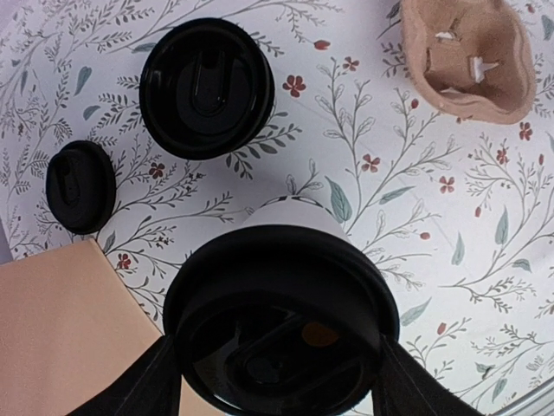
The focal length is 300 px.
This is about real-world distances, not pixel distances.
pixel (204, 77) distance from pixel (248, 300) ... 0.152 m.
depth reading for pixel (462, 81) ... 0.184 m.
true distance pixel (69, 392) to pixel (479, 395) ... 0.355 m.
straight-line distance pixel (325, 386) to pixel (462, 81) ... 0.224 m.
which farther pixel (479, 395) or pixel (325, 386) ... Pixel (479, 395).
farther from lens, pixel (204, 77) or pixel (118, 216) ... Pixel (118, 216).
